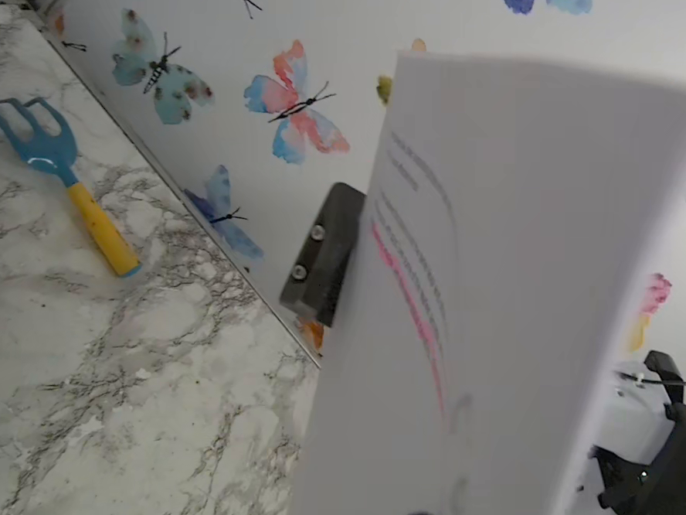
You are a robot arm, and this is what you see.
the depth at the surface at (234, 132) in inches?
30.4 inches.
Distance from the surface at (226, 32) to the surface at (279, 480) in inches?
21.3 inches.
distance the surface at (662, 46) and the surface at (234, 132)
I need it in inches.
22.8 inches.
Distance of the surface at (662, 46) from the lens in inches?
22.7 inches.
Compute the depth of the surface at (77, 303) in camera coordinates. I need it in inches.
22.1 inches.
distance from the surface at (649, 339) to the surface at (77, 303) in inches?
28.6 inches.
